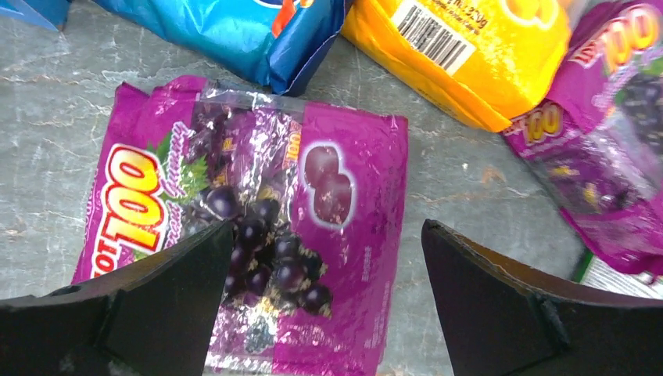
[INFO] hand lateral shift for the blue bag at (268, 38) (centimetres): left 3
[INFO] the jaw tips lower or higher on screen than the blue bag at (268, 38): lower
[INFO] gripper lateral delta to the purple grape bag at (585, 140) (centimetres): right 15
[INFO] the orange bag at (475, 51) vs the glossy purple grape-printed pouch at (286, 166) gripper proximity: glossy purple grape-printed pouch
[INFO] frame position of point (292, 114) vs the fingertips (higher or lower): higher
